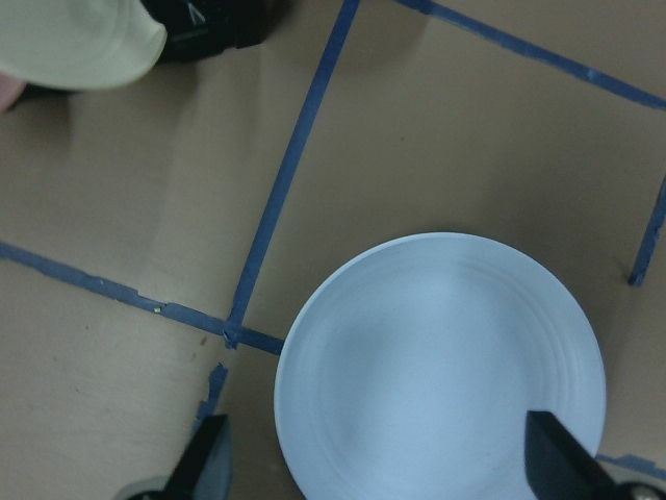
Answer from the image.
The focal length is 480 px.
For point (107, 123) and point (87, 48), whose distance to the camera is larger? Point (107, 123)
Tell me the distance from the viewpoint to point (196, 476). Approx. 11.5 centimetres
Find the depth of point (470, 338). Approx. 31.6 centimetres
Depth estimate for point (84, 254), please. Approx. 30.3 centimetres
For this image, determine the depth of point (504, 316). Approx. 31.6 centimetres
